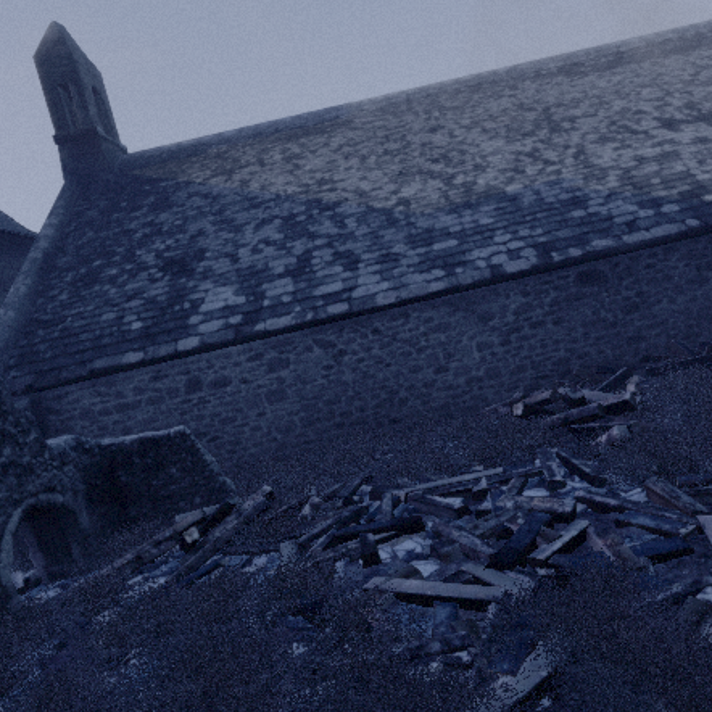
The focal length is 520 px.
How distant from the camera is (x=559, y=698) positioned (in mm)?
3235

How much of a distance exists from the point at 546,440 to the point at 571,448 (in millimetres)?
649

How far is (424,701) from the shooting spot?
312 centimetres

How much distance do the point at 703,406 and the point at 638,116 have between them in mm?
9391

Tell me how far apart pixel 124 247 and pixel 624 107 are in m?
13.5

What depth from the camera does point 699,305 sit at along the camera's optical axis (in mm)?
10394

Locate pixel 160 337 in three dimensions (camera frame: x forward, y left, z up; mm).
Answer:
(10731, 3988, 369)

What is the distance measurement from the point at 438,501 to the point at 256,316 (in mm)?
5768

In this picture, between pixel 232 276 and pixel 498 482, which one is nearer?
pixel 498 482

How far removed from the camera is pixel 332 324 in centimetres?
1053

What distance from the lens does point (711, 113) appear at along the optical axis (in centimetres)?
1274

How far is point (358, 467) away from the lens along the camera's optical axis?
8833mm

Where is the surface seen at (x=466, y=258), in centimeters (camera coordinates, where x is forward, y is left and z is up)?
(1068, -231, 202)

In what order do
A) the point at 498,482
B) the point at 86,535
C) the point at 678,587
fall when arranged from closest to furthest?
the point at 678,587, the point at 498,482, the point at 86,535

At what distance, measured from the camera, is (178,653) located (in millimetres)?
4522

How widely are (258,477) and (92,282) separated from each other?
6.64 metres

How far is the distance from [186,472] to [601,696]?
6.65 meters

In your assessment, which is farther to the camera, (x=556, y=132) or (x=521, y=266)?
(x=556, y=132)

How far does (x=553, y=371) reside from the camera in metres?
10.5

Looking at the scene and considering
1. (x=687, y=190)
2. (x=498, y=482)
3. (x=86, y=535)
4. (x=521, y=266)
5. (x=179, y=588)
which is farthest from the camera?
(x=687, y=190)

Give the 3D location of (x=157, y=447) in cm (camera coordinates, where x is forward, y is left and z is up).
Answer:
(818, 311, -144)

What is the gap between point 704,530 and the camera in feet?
14.7

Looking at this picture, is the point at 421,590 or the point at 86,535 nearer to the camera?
the point at 421,590
